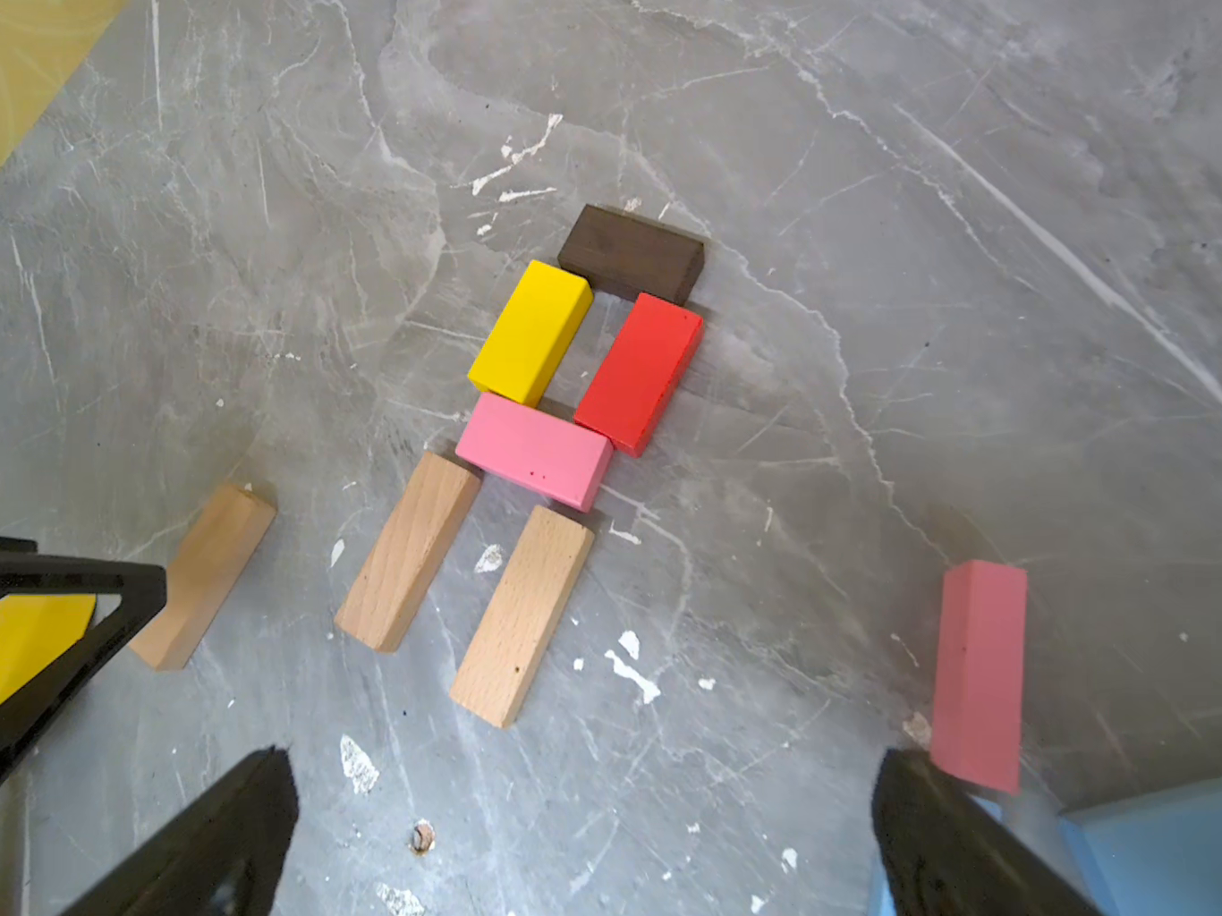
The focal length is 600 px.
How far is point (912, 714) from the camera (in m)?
0.203
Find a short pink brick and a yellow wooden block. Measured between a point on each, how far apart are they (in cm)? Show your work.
Short pink brick: pixel (979, 662), depth ≈ 18.0 cm
Yellow wooden block: pixel (538, 322), depth ≈ 26.5 cm
Offset in the image plane ≈ 17.4 cm
Depth offset = 26.5 - 18.0 = 8.5 cm
Distance = √(offset in the image plane² + depth offset²) = √(17.4² + 8.5²) = 19.4 cm
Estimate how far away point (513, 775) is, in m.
0.224
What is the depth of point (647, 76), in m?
0.314
